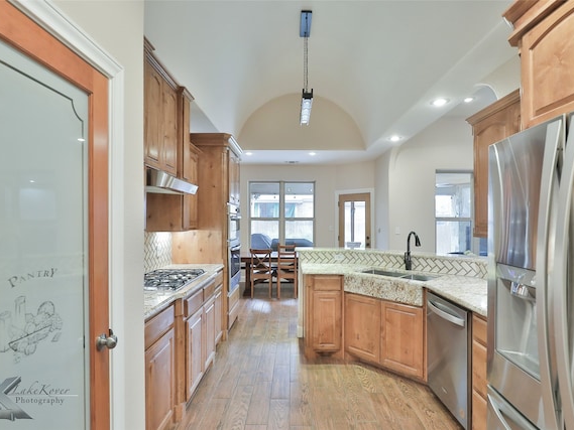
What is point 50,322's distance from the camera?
0.94m

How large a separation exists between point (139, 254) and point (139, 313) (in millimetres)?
288

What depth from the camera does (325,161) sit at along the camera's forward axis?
635 cm

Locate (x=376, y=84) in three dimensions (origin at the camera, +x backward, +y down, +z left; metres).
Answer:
(-3.56, -1.62, -1.12)

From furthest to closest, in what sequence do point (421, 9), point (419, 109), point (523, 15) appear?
point (419, 109)
point (421, 9)
point (523, 15)

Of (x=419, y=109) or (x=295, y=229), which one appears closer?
(x=419, y=109)

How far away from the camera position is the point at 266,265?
18.3ft

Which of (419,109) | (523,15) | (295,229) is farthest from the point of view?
(295,229)

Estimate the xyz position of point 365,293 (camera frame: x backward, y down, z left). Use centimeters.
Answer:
(-275, 75, -75)

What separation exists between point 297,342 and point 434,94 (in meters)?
3.09

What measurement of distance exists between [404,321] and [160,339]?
1.91 metres

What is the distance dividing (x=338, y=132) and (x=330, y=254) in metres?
2.65

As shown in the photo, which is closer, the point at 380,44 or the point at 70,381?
the point at 70,381

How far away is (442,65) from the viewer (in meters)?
2.46

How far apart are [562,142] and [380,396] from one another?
2230mm

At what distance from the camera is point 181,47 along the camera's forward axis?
100 inches

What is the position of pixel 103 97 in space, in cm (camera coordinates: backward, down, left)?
(-116, -46, 72)

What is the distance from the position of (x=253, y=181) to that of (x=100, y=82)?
5739 mm

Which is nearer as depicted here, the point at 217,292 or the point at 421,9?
the point at 421,9

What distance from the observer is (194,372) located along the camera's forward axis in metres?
2.28

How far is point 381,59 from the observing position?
3079 mm

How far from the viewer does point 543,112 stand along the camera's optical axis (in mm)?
1139

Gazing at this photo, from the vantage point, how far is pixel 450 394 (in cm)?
201
